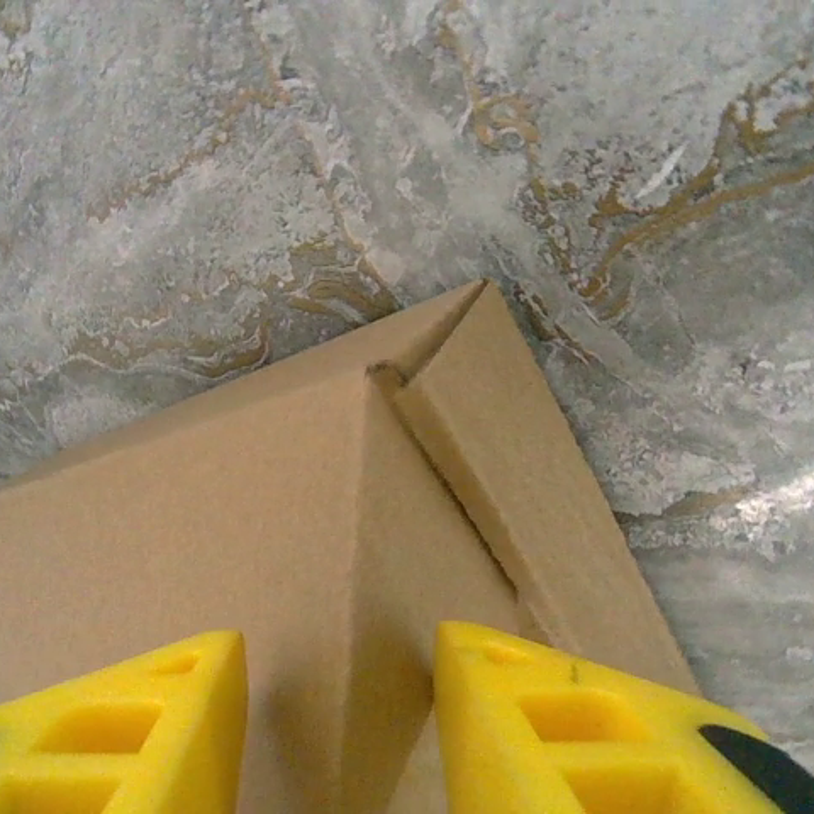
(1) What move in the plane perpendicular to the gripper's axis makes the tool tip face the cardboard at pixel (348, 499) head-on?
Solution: Right: 0.0 in and up: 0.7 in.
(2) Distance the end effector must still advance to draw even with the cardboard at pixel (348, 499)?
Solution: 0.5 in.
